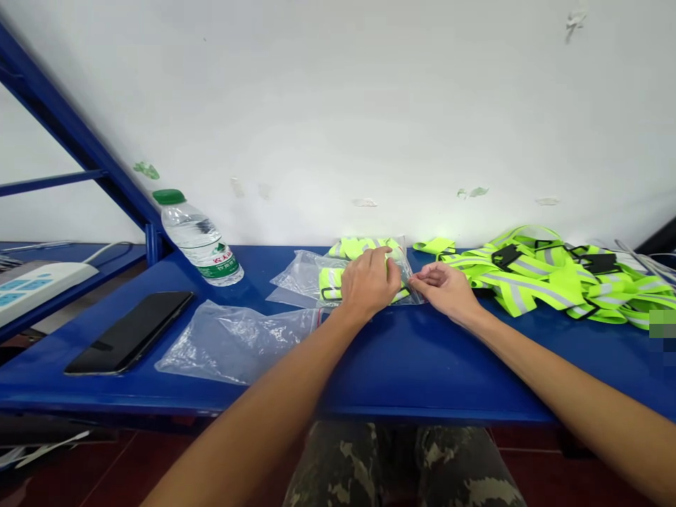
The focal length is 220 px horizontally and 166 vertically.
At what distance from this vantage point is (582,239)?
472mm

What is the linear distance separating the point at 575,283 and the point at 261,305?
1.861ft

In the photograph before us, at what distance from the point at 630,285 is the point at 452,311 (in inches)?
11.26

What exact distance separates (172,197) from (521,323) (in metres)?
0.594

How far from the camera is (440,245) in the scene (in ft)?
1.559

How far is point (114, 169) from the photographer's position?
476 mm

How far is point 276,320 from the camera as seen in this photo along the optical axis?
1.060ft

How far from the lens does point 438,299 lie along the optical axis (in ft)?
0.924

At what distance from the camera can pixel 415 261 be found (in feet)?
1.689

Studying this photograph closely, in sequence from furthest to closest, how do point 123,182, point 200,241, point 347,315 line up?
point 123,182, point 200,241, point 347,315

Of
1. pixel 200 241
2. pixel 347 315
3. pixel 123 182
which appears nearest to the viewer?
pixel 347 315

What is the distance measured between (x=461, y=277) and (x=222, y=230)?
0.549 meters

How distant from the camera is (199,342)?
0.997ft

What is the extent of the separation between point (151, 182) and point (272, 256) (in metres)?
0.311

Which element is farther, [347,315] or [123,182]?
[123,182]

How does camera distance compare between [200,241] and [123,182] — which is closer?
[200,241]

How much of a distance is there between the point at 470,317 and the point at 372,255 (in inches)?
6.45

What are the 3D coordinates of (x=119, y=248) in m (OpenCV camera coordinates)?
(-0.539, -0.016, 0.620)

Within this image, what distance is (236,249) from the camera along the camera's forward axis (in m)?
0.611

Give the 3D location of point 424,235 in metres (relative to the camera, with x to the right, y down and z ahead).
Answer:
(0.209, -0.056, 0.507)

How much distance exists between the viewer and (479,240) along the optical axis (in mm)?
498

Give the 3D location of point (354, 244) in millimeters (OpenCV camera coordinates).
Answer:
(39, -24, 478)
